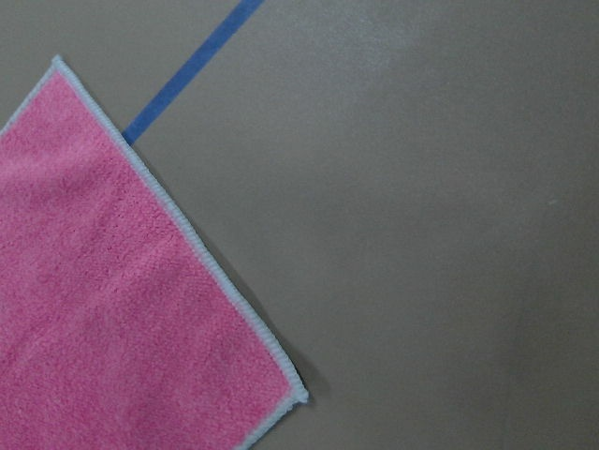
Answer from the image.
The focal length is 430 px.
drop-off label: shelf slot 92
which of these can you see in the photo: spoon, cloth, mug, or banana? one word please cloth
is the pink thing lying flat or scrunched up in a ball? lying mostly flat
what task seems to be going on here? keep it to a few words maybe handling or folding fabric
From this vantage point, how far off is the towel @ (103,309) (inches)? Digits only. 9.2
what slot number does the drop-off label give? the label says slot 92.
